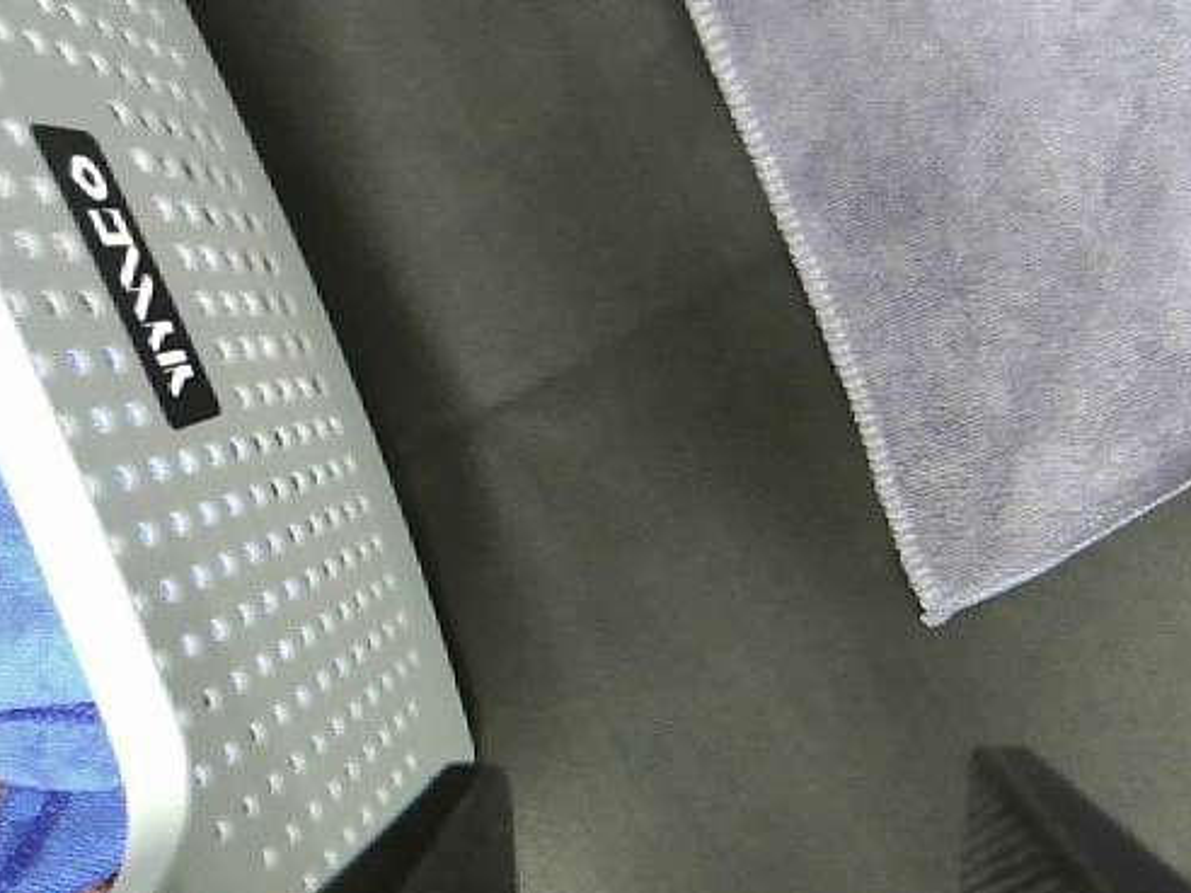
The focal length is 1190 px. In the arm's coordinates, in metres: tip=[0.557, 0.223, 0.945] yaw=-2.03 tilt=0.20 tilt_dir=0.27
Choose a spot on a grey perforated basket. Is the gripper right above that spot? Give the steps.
Grey perforated basket: at (228, 555)
Where the gripper would land: (815, 478)
Error right in the image ≈ -0.107 m
Error up in the image ≈ 0.000 m
Image right, in the arm's axes = (cos(yaw), sin(yaw)) = (cos(-2.03), sin(-2.03)) = (-0.443, -0.896)
Image up, in the arm's axes = (-sin(yaw), cos(yaw)) = (0.896, -0.443)
Move = error right × image right + error up × image up = -0.107 × (-0.443, -0.896) + 0.000 × (0.896, -0.443) = (0.047, 0.096) m
Target = tip + move = (0.557, 0.223) + (0.047, 0.096) = (0.604, 0.319) m
Length of the move = √(0.047² + 0.096²) = 0.107 m
Lined up (within 0.02 m)? 0.107 ≥ 0.02, so no
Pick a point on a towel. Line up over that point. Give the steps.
Towel: at (1105, 235)
Where the gripper would land: (815, 478)
Error right in the image ≈ 0.072 m
Error up in the image ≈ 0.066 m
Image right, in the arm's axes = (cos(yaw), sin(yaw)) = (cos(-2.03), sin(-2.03)) = (-0.443, -0.896)
Image up, in the arm's axes = (-sin(yaw), cos(yaw)) = (0.896, -0.443)
Move = error right × image right + error up × image up = 0.072 × (-0.443, -0.896) + 0.066 × (0.896, -0.443) = (0.027, -0.094) m
Target = tip + move = (0.557, 0.223) + (0.027, -0.094) = (0.584, 0.129) m
Length of the move = √(0.027² + (-0.094)²) = 0.098 m
Lined up before moving (within 0.02 m)? 0.098 ≥ 0.02, so no
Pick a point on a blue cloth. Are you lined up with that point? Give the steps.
Blue cloth: at (30, 724)
Where the gripper would land: (815, 478)
Error right in the image ≈ -0.193 m
Error up in the image ≈ -0.060 m
Image right, in the arm's axes = (cos(yaw), sin(yaw)) = (cos(-2.03), sin(-2.03)) = (-0.443, -0.896)
Image up, in the arm's axes = (-sin(yaw), cos(yaw)) = (0.896, -0.443)
Move = error right × image right + error up × image up = -0.193 × (-0.443, -0.896) + (-0.060) × (0.896, -0.443) = (0.032, 0.200) m
Target = tip + move = (0.557, 0.223) + (0.032, 0.200) = (0.589, 0.423) m
Length of the move = √(0.032² + 0.200²) = 0.203 m
Lined up (within 0.02 m)? 0.203 ≥ 0.02, so no
